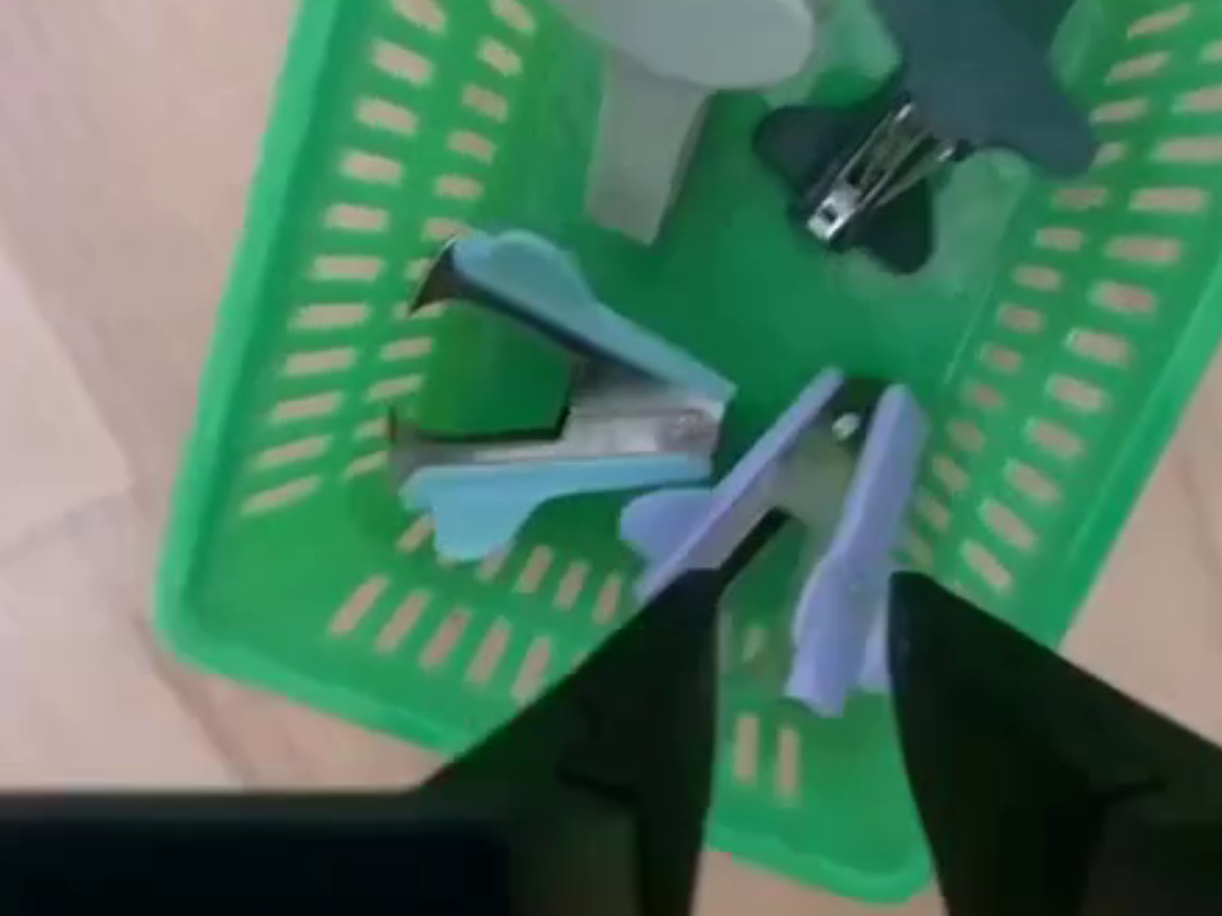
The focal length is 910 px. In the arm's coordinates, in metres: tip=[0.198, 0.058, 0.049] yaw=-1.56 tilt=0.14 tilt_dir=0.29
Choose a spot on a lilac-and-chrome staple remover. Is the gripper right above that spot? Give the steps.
Lilac-and-chrome staple remover: pixel (828, 466)
Spot straight below the gripper: (802, 520)
Offset right in the picture ≈ 0.004 m
Offset up in the picture ≈ 0.009 m
Picture right, in the arm's axes = (cos(yaw), sin(yaw)) = (cos(-1.56), sin(-1.56)) = (0.011, -1.000)
Picture up, in the arm's axes = (-sin(yaw), cos(yaw)) = (1.000, 0.011)
Move = offset right × picture right + offset up × picture up = 0.004 × (0.011, -1.000) + 0.009 × (1.000, 0.011) = (0.009, -0.004) m
Goal = tip + move = (0.198, 0.058) + (0.009, -0.004) = (0.207, 0.054) m
Distance to move = √(0.009² + (-0.004)²) = 0.010 m
Lined up (within 0.02 m)? 0.010 < 0.02, so yes
